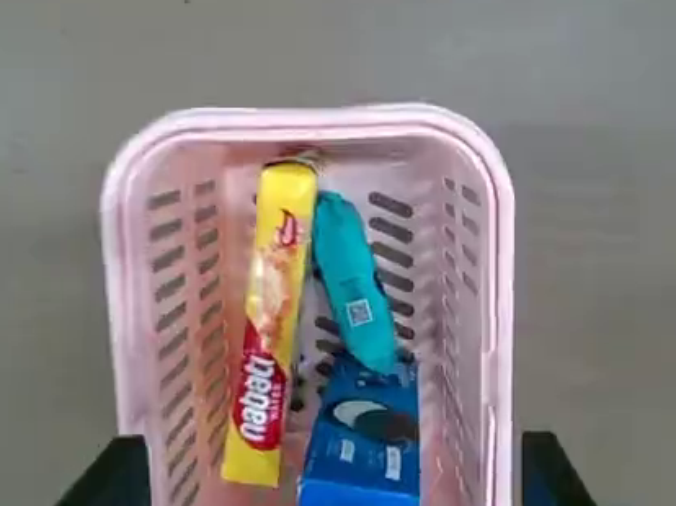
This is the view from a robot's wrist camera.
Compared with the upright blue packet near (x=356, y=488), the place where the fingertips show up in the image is higher.
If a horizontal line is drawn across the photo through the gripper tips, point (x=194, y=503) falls below it.
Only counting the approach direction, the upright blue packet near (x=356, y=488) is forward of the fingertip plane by 132 millimeters.
